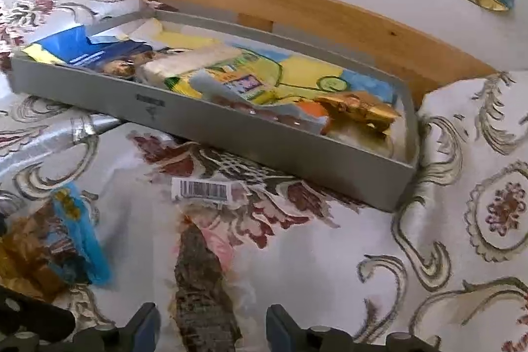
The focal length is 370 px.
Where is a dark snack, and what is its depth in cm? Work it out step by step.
Position in the image: (204, 317)
Opposite edges: (176, 322), (232, 306)
Span in pixels = √((232 - 176)² + (322 - 306)²) = 58 px
Actual span ≈ 2.3 cm
Depth = focal length · actual span / span in pixels = 370 · 2.3 / 58 = 14.7 cm
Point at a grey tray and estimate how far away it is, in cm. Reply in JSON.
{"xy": [358, 173], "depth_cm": 21.6}
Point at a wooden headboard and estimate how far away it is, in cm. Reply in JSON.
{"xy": [429, 64], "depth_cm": 36.4}
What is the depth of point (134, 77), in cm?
29.4
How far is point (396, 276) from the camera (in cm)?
17.2
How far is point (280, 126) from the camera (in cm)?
21.6
